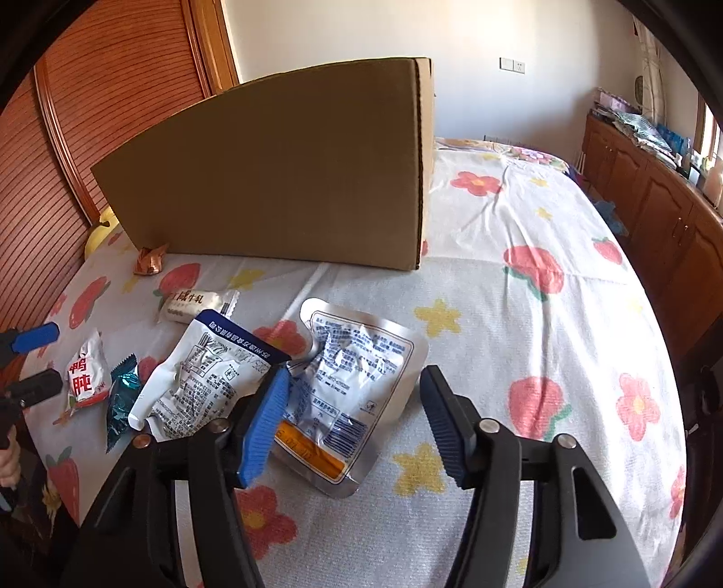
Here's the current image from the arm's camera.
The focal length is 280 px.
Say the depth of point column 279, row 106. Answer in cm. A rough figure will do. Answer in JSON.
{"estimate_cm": 9}
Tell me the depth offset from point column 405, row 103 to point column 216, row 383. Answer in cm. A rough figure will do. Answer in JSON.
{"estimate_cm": 3}
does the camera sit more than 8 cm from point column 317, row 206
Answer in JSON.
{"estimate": true}
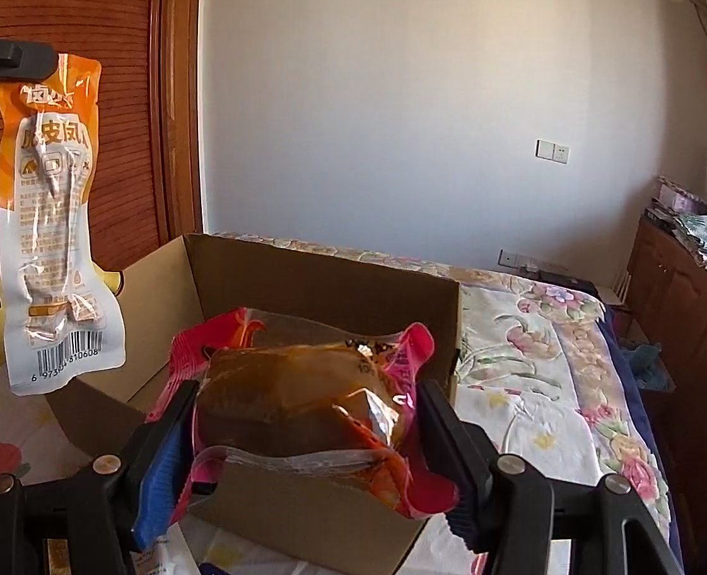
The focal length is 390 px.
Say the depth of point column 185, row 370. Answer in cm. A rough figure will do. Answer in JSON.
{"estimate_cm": 11}
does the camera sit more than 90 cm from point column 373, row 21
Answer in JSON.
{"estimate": true}
